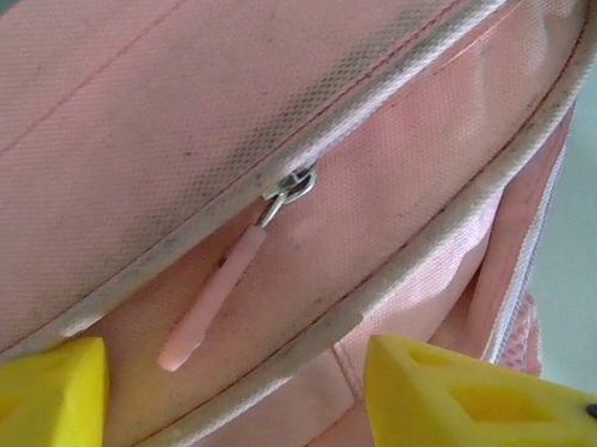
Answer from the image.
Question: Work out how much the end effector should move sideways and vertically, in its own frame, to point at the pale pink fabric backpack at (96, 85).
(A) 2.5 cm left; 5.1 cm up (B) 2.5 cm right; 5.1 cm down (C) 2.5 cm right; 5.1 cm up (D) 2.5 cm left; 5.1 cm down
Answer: (A)

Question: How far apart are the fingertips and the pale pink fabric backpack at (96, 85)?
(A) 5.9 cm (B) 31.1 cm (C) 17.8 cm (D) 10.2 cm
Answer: (A)

